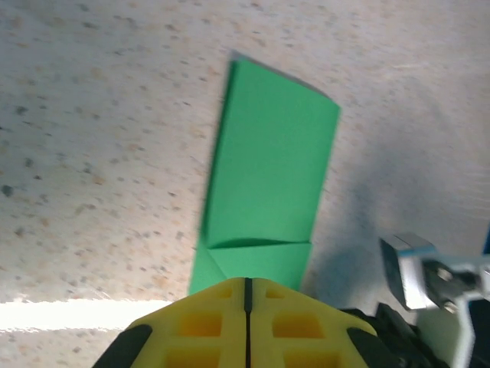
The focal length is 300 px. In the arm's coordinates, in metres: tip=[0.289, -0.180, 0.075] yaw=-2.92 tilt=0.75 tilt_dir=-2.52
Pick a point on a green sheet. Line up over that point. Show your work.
Green sheet: pixel (278, 123)
Spot straight below the gripper: (159, 233)
Error right in the picture: about 0.078 m
Error up in the picture: about 0.051 m
Picture right, in the arm's axes = (cos(yaw), sin(yaw)) = (cos(-2.92), sin(-2.92)) = (-0.976, -0.220)
Picture up, in the arm's axes = (-sin(yaw), cos(yaw)) = (0.220, -0.976)
Move = error right * picture right + error up * picture up = 0.078 * (-0.976, -0.220) + 0.051 * (0.220, -0.976) = (-0.065, -0.067) m
New position = tip + move = (0.289, -0.180) + (-0.065, -0.067) = (0.224, -0.247) m
Distance to move = sqrt((-0.065)^2 + (-0.067)^2) = 0.093 m
Lined up to begin with (within 0.02 m)? 0.093 >= 0.02, so no
